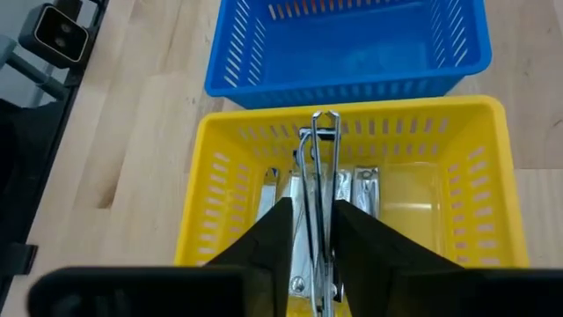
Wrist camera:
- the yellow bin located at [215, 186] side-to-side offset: 5.1 centimetres to the left
